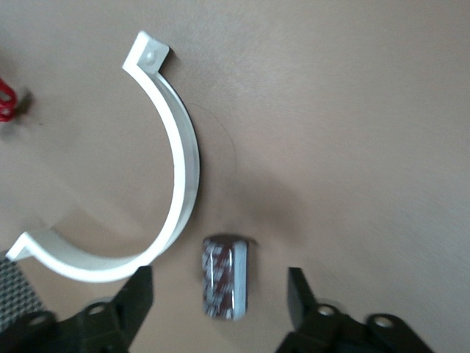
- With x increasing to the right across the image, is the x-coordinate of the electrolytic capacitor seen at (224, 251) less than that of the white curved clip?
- No.
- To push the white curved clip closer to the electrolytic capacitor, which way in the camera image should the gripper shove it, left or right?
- Right.
